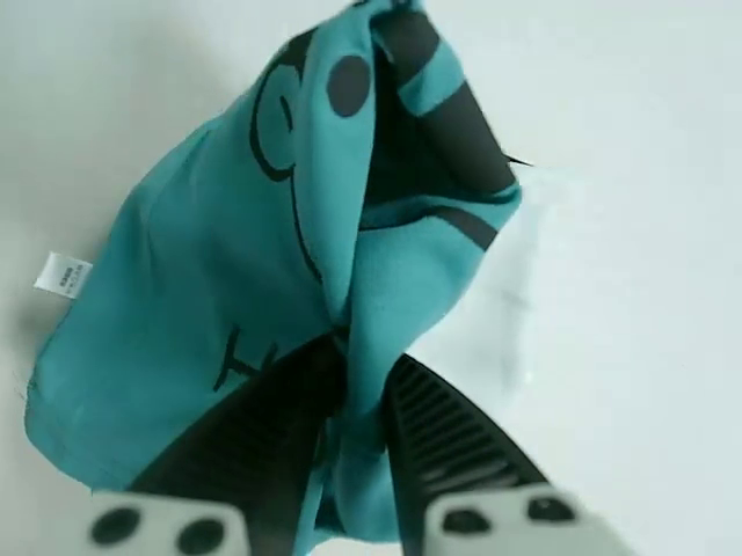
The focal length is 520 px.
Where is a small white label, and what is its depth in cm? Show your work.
Location: (64, 276)
Edges: (57, 293), (69, 256)
Size in the image = sqrt((69 - 57)**2 + (293 - 256)**2) = 39 px
Real size ~ 1.7 cm
Depth = focal length * real size / size in the image = 520 * 1.7 / 39 = 22.7 cm
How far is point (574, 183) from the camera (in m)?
0.283
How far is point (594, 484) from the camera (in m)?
0.289
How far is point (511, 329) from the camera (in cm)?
23.0
